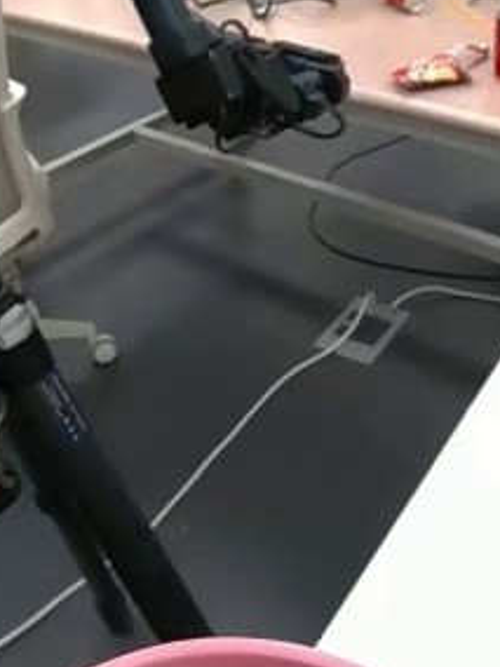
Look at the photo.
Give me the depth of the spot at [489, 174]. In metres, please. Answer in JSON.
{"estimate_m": 2.67}
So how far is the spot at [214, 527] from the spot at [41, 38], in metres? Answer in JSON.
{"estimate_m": 1.06}
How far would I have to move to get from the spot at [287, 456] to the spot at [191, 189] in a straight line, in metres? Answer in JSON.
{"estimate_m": 1.21}
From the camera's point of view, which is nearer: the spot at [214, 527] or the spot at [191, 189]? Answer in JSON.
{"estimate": "spot at [214, 527]"}
